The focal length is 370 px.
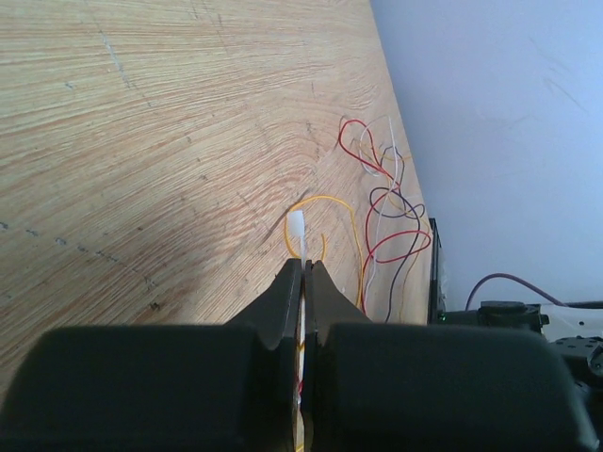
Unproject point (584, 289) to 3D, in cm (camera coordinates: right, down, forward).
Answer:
(62.9, 13.9, 81.2)

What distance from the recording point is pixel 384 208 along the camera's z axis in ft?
1.433

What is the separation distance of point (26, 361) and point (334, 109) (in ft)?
1.090

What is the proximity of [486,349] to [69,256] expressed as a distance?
107 millimetres

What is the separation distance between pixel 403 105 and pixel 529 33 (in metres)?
0.234

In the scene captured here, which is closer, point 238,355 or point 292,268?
point 238,355

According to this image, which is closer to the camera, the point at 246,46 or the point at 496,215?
the point at 246,46

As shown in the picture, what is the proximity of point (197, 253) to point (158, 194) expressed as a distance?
28 millimetres

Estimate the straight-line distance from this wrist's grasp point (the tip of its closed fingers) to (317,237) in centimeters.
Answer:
10.7

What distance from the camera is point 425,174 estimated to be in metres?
0.793

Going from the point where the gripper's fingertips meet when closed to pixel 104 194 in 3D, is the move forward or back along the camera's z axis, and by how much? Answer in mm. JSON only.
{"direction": "back", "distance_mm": 35}

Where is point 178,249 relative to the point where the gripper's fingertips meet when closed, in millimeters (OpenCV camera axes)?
(-40, -10, -11)

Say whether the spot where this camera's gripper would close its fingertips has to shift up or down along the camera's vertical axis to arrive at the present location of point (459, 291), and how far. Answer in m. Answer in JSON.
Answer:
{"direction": "down", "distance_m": 0.142}

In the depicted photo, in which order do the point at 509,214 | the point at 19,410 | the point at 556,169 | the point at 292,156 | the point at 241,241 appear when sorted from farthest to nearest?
the point at 509,214 > the point at 556,169 > the point at 292,156 > the point at 241,241 > the point at 19,410

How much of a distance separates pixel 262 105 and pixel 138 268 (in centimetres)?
13.3

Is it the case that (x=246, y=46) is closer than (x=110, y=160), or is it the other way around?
(x=110, y=160)

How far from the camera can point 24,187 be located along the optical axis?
9.5 centimetres

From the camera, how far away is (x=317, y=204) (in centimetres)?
26.5

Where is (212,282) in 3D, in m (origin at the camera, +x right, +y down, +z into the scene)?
(-0.037, 0.023, 0.152)

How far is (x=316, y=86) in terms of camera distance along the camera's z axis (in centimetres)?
30.5

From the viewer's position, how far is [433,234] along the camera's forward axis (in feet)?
2.612

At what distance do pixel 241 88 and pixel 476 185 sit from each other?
69.7cm

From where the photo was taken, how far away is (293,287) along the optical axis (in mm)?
107

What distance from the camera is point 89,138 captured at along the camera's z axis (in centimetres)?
11.4

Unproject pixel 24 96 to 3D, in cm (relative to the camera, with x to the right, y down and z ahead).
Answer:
(-7.5, -3.5, 9.9)

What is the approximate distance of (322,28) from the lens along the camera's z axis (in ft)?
1.148

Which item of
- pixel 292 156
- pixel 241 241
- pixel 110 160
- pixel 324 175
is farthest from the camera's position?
pixel 324 175
